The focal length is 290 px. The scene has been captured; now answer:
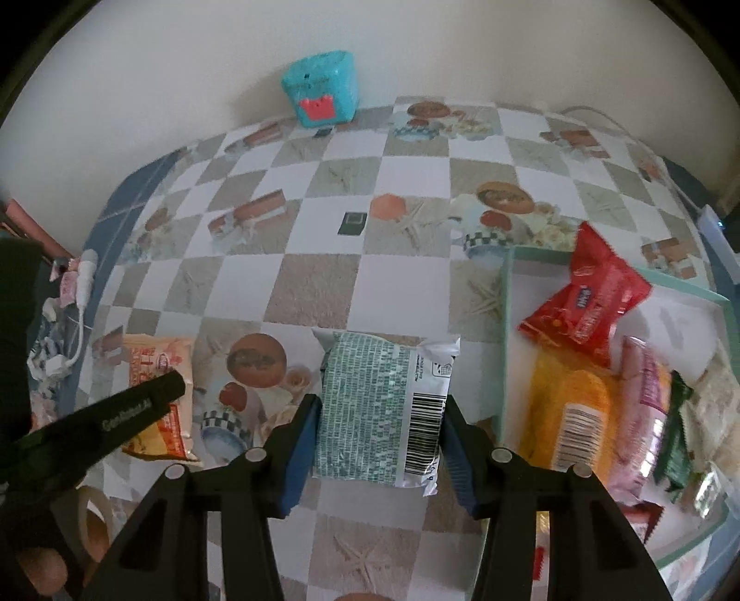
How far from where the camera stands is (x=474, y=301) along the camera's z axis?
0.18 meters

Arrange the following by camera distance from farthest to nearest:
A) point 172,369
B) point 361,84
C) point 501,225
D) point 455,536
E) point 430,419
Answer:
point 361,84, point 501,225, point 172,369, point 455,536, point 430,419

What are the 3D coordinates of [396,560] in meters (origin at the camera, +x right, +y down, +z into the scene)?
(0.013, 0.145, 0.132)

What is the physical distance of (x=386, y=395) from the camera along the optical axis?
4.27 inches

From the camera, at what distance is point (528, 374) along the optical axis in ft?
0.52

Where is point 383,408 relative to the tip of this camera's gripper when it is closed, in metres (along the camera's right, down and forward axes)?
(0.002, -0.004, -0.021)

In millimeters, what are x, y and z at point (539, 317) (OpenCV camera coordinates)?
(98, -5, 150)

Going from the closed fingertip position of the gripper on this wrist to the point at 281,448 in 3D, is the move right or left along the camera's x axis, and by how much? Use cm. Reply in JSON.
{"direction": "left", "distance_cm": 3.1}

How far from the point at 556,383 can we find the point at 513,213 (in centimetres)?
14.7

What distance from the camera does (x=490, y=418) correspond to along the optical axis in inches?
6.14

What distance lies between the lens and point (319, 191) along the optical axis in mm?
243

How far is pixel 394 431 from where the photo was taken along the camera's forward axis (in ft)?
0.35

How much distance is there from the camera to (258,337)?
0.20 metres

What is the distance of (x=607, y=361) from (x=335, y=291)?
0.630ft

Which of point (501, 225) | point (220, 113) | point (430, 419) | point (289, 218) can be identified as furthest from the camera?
point (220, 113)

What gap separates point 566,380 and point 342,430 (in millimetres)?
115

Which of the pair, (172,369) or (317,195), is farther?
(317,195)

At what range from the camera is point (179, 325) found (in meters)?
0.22

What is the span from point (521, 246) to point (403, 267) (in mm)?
84

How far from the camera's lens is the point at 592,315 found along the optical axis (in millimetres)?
127

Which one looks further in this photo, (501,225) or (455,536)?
(501,225)

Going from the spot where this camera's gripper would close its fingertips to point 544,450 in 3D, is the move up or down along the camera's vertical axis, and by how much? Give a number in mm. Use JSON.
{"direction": "down", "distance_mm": 23}

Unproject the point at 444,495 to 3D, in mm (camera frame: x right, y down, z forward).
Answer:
(41, 101, 144)

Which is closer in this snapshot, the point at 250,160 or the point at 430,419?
the point at 430,419

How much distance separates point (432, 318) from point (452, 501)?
0.12 metres

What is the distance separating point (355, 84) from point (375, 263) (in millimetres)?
277

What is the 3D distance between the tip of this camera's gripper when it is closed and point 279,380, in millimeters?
87
